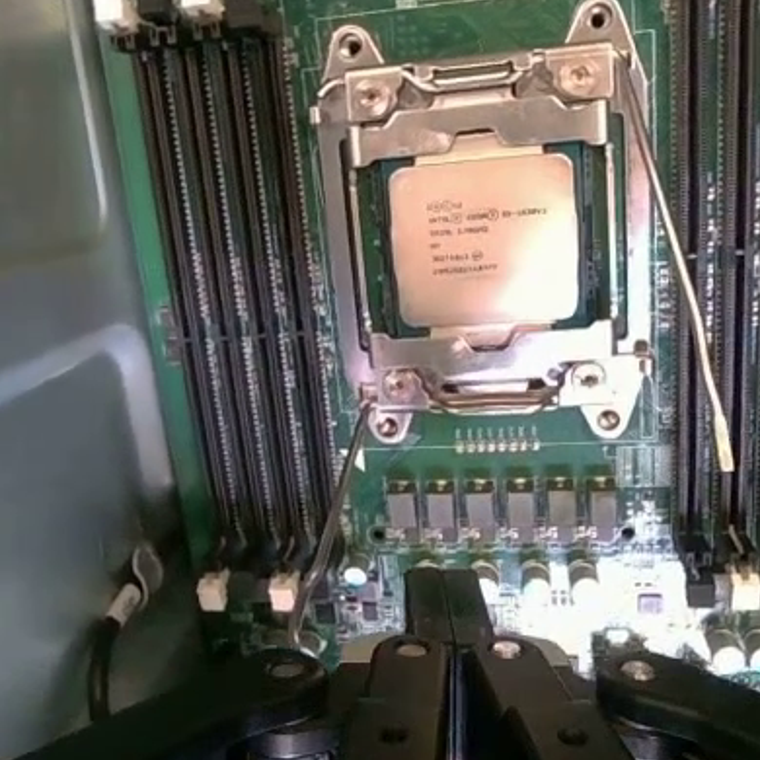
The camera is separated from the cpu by 7.0 inches.
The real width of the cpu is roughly 1.7 inches.
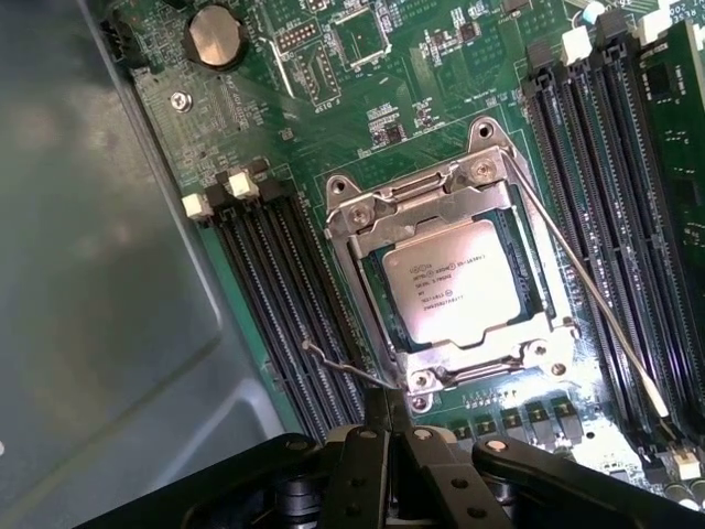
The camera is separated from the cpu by 6.2 inches.
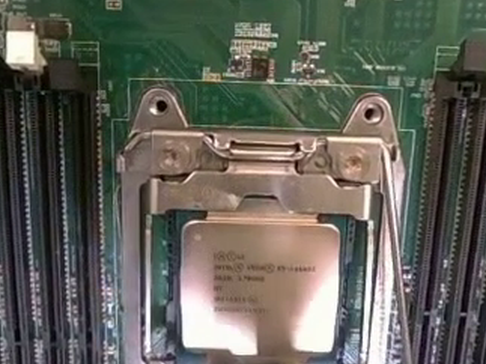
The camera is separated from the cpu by 6.3 inches.
